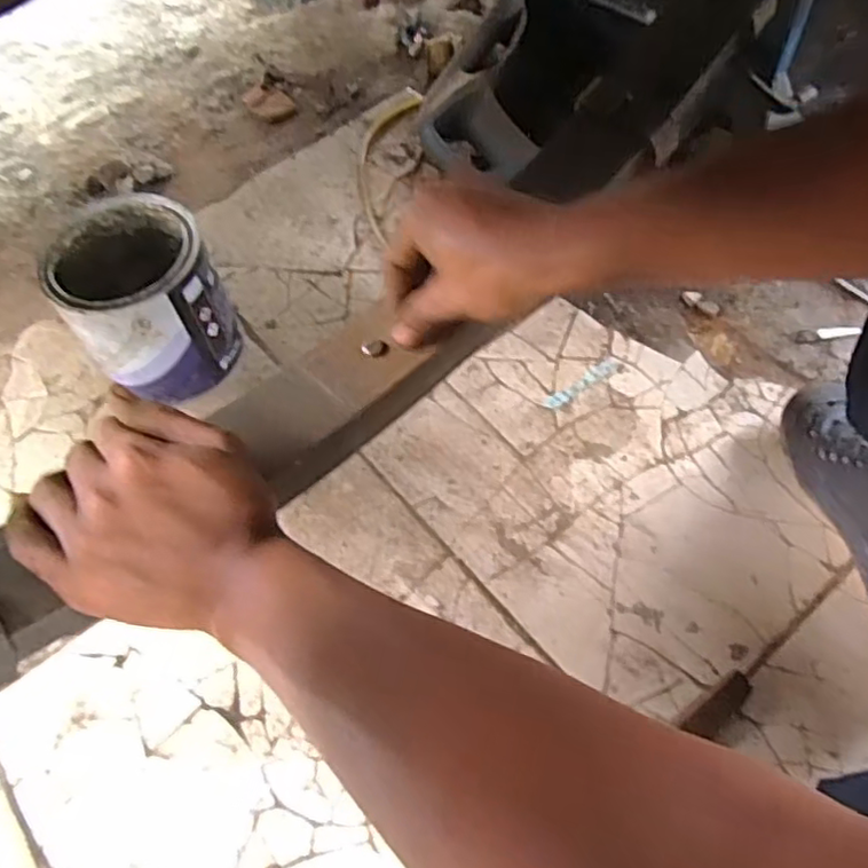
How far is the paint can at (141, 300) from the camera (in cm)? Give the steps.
Edges: (94, 200), (185, 403)
True size ≈ 23.2 cm
Apparent size = √((185 − 94)² + (403 − 200)²) = 222 px
Focal length ≈ 700 px
Distance = focal length × true size ÷ apparent size = 700 × 23.2 ÷ 222 = 73.2 cm
